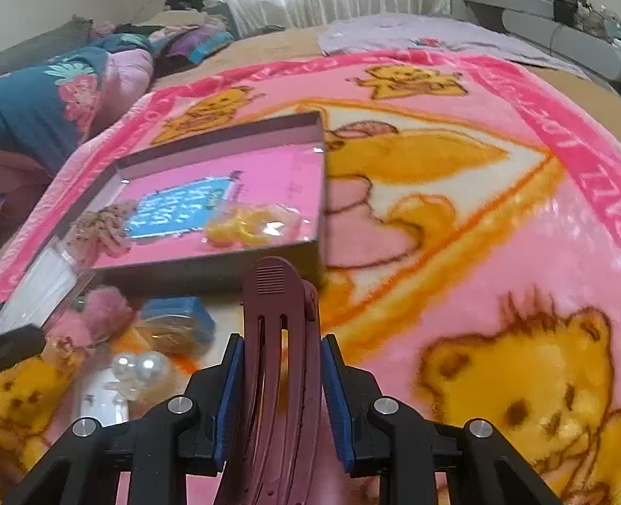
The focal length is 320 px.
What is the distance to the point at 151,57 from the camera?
38.45 inches

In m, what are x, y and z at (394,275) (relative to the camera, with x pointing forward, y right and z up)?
(0.210, 0.057, -0.015)

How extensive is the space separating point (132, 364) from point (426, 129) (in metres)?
0.38

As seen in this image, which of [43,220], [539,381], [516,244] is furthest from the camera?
[43,220]

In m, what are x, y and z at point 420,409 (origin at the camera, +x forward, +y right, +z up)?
(0.142, 0.058, -0.079)

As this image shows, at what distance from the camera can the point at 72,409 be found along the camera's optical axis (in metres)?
0.15

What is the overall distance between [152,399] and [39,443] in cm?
12.1

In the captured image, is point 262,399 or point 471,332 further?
point 471,332

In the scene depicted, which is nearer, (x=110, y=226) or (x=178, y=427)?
(x=178, y=427)

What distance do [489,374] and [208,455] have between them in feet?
0.49

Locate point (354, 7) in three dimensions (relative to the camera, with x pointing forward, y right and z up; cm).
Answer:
(204.3, 41.3, 201.1)

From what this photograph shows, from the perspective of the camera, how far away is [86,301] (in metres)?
0.19

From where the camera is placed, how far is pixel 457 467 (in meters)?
0.06

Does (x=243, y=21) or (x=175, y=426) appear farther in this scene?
(x=243, y=21)

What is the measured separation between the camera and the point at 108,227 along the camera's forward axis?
0.902ft

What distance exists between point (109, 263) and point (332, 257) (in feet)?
0.71

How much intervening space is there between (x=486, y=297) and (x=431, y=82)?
17.69 inches

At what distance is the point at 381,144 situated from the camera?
1.110 feet

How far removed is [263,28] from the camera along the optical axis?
82.28 inches

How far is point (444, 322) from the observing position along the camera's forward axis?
176 millimetres

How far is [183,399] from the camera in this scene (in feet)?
0.24

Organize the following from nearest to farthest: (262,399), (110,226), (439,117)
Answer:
(262,399) < (110,226) < (439,117)

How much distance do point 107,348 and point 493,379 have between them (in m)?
0.25
